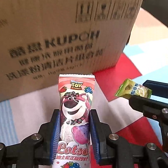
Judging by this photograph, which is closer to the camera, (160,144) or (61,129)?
(61,129)

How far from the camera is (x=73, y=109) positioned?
0.376 ft

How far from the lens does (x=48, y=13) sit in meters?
0.108

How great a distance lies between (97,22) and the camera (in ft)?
0.476

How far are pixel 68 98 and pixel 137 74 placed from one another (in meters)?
0.162

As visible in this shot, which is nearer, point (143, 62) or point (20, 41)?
point (20, 41)

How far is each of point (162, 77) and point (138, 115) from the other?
117 mm

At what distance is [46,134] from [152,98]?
191 mm

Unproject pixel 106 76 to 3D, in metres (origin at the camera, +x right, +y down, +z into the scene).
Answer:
(0.039, -0.013, 0.217)

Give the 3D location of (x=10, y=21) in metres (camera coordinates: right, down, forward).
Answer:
(-0.068, -0.059, 0.094)

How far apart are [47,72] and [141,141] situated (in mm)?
170

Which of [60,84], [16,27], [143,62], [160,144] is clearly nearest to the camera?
[16,27]

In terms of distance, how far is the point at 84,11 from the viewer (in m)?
0.125

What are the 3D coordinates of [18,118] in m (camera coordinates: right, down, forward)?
(-0.091, 0.049, 0.159)

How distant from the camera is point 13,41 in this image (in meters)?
0.112

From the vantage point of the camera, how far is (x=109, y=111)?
18.1cm

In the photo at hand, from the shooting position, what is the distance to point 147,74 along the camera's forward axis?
0.764ft

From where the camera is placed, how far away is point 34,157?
0.195 ft

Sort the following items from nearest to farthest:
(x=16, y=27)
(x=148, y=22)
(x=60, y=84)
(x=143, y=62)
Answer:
(x=16, y=27) < (x=60, y=84) < (x=143, y=62) < (x=148, y=22)

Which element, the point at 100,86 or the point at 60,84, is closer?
the point at 60,84

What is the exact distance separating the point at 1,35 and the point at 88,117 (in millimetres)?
117

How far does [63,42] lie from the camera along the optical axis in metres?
0.146

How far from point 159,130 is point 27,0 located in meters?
0.244
